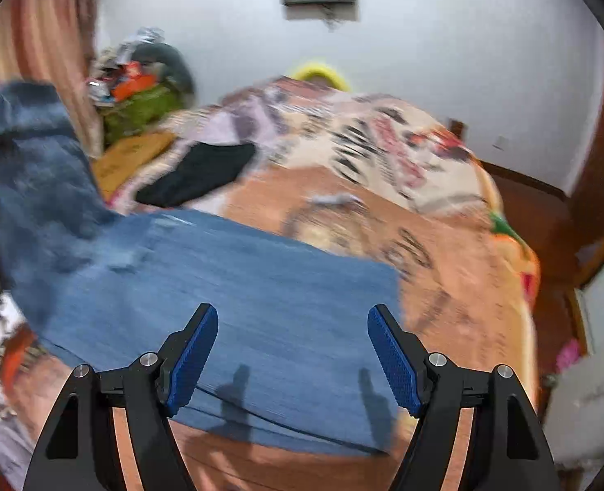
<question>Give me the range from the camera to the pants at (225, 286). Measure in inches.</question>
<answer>About 7.9 inches.</answer>
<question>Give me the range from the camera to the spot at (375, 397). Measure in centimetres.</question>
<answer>About 14.8 centimetres.</answer>
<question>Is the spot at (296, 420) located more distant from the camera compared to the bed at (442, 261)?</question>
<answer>Nope.</answer>
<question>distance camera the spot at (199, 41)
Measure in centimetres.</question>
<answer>About 115.3 centimetres.</answer>
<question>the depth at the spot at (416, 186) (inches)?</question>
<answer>About 15.8 inches.</answer>
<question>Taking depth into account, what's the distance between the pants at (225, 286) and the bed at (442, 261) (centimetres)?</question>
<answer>About 28.8 centimetres.</answer>
